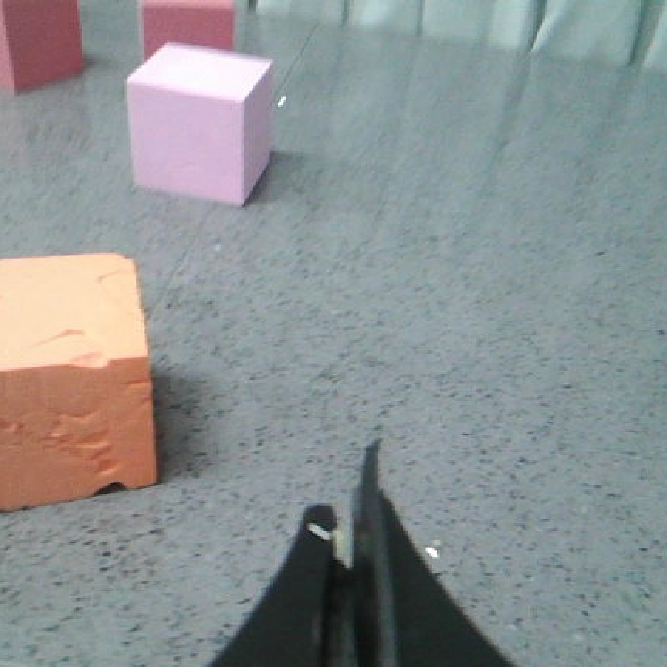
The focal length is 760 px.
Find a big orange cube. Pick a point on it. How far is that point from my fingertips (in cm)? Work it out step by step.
Where the fingertips would meet: pixel (355, 561), depth ≈ 11.7 cm
Big orange cube: pixel (34, 382), depth ≈ 22.4 cm
Ahead = object depth - fingertip depth = 22.4 - 11.7 = 10.7 cm
Right of the fingertips ≈ -9.1 cm
Down from the fingertips ≈ -2.3 cm
Straight-line distance = √(ahead² + right² + down²) = √(10.7² + (-9.1)² + (-2.3)²) = 14.2 cm
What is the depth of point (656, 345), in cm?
36.4
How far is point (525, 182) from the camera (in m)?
0.488
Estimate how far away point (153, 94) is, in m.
0.393
